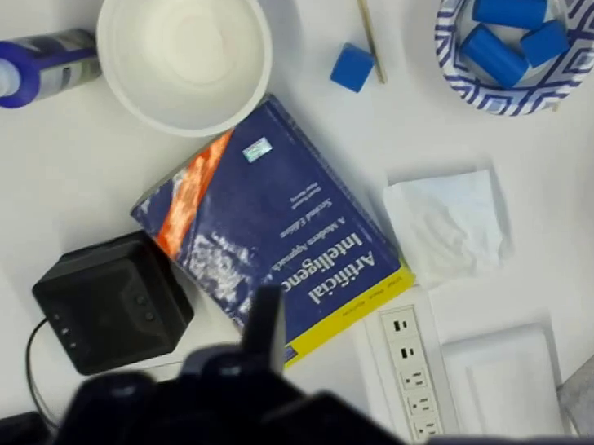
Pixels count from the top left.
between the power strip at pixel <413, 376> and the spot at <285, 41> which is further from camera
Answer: power strip at pixel <413, 376>
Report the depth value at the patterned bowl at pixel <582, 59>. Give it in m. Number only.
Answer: 0.534
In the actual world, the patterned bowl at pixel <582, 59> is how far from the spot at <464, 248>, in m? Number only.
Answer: 0.208
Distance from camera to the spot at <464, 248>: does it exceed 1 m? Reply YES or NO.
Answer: NO.
